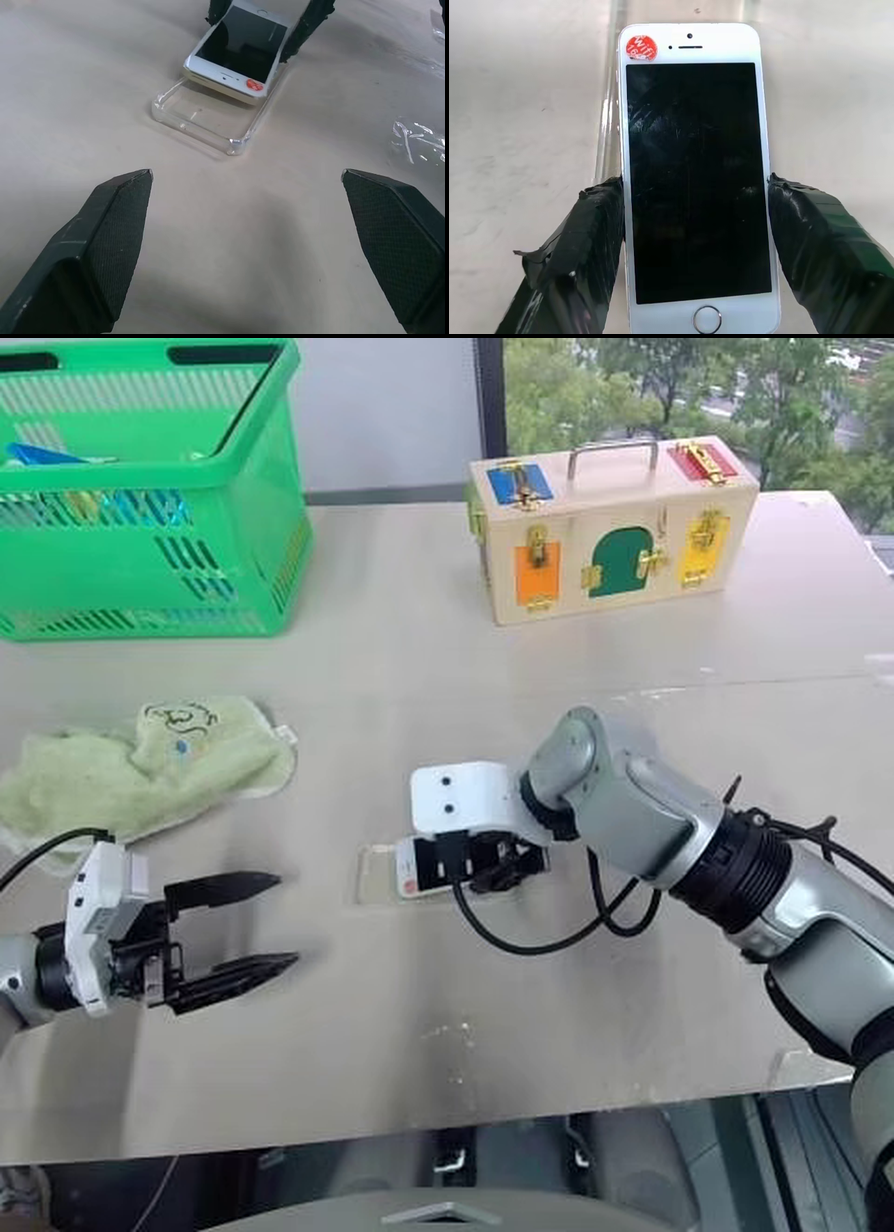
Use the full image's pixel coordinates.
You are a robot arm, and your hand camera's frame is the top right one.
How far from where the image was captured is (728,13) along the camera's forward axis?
4.62 inches

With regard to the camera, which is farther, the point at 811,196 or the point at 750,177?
the point at 750,177

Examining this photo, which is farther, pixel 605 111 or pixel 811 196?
pixel 605 111

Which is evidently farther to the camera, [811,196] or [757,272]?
[757,272]

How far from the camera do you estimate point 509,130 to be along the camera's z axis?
0.351 feet

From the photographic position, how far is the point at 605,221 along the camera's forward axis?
0.073m

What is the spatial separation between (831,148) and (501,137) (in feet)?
0.452

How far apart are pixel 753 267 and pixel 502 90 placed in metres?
0.117

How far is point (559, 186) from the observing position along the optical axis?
106 millimetres

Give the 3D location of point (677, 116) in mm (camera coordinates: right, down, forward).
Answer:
(3, -18, 100)

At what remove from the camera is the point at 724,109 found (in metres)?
0.103

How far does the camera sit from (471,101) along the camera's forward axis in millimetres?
107

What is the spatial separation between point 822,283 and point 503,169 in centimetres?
11.2

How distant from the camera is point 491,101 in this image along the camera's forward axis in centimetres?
10.7

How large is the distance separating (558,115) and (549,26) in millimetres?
36

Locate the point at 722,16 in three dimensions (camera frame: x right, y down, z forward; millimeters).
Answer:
(24, -65, 117)

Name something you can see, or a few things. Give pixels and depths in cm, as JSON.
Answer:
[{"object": "red round sticker", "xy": [638, 47], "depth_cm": 10.1}, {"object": "white smartphone", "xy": [694, 182], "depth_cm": 9.8}]

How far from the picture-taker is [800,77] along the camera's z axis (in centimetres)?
12.0
